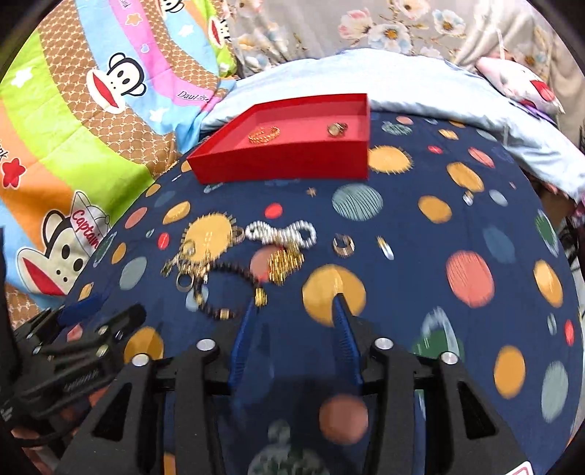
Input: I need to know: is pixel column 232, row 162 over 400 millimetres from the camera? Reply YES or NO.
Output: NO.
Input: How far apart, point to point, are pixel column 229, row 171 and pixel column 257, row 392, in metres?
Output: About 0.255 metres, straight-line.
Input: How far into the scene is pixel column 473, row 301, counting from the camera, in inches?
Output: It's about 5.0 inches away.
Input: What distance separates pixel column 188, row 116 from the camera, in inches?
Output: Roughly 18.5 inches from the viewpoint.
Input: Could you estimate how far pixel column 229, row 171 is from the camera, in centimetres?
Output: About 27.8 centimetres.
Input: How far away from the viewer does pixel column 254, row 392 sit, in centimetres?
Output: 12.6 centimetres or so.
